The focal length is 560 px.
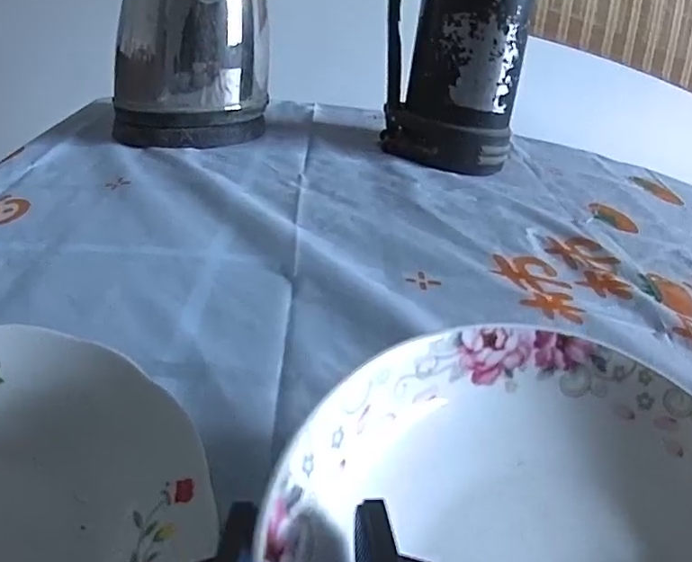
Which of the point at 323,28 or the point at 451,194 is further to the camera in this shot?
the point at 323,28

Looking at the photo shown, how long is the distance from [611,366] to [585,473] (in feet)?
0.128

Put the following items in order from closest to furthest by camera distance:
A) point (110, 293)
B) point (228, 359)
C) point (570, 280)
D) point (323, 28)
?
point (228, 359) → point (110, 293) → point (570, 280) → point (323, 28)

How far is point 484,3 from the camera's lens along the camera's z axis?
441 mm

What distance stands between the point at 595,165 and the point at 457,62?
30.8cm

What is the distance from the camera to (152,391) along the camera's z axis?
0.565 ft

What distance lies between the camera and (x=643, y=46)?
1613 mm

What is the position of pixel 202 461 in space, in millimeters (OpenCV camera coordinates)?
(-41, 52, 149)

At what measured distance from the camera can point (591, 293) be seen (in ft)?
1.143

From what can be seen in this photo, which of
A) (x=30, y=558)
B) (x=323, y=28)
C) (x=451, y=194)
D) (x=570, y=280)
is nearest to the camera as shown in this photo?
(x=30, y=558)

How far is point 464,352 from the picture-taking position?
6.61 inches

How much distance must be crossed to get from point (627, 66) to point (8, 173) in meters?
1.905

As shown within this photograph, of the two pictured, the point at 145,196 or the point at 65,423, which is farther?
the point at 145,196

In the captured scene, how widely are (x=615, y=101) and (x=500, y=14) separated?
1550 mm

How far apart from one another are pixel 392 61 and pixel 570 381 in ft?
1.381

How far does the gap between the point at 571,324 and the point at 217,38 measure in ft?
1.279

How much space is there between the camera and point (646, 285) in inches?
14.81

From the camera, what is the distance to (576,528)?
14.8 cm

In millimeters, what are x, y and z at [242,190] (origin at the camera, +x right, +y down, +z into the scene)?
(-77, -70, 407)

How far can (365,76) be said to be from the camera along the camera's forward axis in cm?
171.0

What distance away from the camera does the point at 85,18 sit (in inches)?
62.55

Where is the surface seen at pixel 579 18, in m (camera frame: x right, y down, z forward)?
(0.788, -0.919, 1.601)

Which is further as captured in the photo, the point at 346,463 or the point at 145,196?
the point at 145,196
